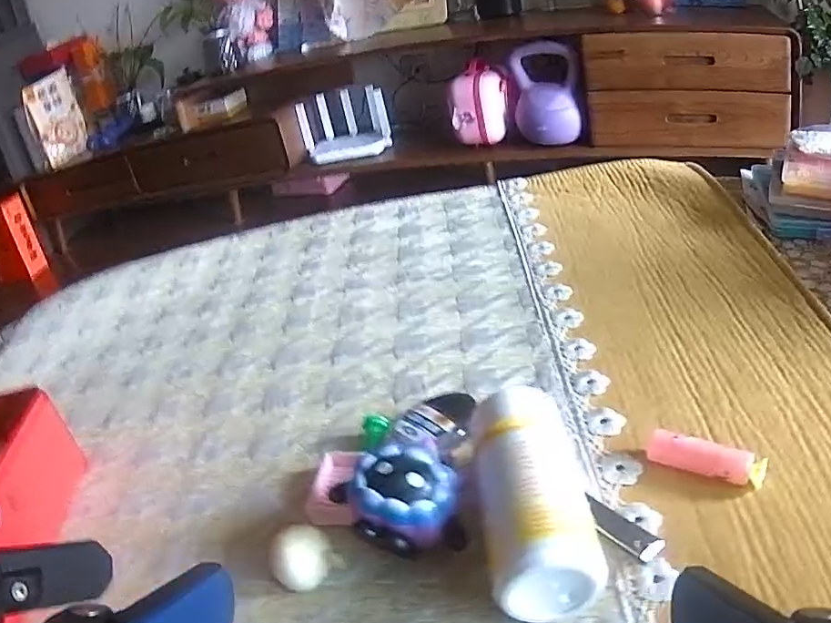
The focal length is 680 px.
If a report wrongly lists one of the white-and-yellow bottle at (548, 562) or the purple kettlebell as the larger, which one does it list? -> the white-and-yellow bottle
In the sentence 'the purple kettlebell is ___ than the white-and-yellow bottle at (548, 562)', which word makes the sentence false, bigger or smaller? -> smaller
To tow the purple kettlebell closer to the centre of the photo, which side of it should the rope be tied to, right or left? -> left
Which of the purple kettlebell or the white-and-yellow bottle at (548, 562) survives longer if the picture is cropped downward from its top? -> the white-and-yellow bottle
